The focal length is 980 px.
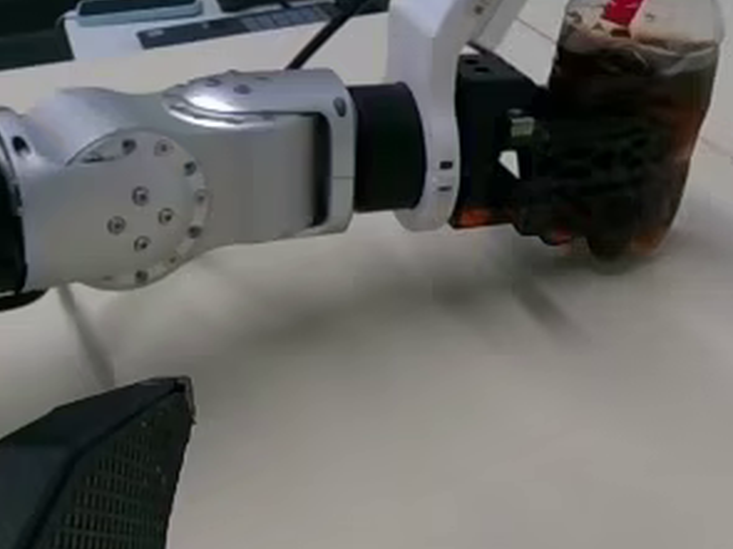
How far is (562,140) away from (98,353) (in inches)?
7.92

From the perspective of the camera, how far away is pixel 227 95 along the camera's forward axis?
1.094 ft

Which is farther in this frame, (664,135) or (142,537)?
(664,135)

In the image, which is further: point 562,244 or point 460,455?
point 562,244

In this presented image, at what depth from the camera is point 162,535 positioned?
0.094m

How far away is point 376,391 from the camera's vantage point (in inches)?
14.40

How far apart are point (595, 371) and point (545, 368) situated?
0.061ft

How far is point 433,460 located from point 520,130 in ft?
0.419

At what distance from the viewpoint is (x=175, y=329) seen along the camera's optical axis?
1.329 feet

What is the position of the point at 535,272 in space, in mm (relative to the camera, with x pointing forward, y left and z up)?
(422, -73, 1)

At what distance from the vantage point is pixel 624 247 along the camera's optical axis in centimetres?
41.4

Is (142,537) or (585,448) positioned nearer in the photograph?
(142,537)

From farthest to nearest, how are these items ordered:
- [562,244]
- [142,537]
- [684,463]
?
[562,244], [684,463], [142,537]

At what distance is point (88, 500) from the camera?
7.5cm

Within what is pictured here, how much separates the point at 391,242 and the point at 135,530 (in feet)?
1.199

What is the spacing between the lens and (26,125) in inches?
12.24

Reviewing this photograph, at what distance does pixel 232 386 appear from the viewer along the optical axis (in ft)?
1.230

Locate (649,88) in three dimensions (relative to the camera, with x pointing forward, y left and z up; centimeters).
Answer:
(36.9, -10.8, 7.1)

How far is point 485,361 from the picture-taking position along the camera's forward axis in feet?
1.230

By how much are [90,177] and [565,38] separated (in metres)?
0.186

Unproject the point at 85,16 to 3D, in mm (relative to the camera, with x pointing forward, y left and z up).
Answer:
(1145, 318, 294)

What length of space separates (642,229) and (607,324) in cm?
4.6

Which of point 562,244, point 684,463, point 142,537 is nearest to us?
point 142,537
